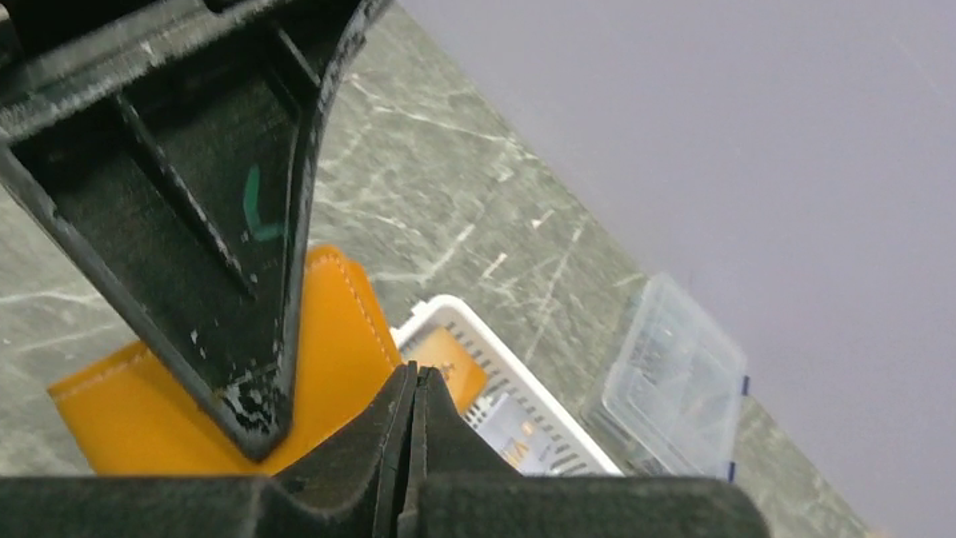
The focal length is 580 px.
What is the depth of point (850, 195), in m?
0.511
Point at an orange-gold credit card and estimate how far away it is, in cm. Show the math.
Position in the image: (468, 378)
Edges: (424, 340), (478, 396)
Apparent size = √((478 - 424)² + (396 - 340)²) = 78 px
Real size ≈ 5.7 cm
Depth = focal length · real size / apparent size = 580 · 5.7 / 78 = 42.4 cm
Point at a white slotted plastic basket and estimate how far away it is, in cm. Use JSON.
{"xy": [579, 458], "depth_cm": 43.6}
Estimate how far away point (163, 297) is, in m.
0.121
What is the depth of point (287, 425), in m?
0.136
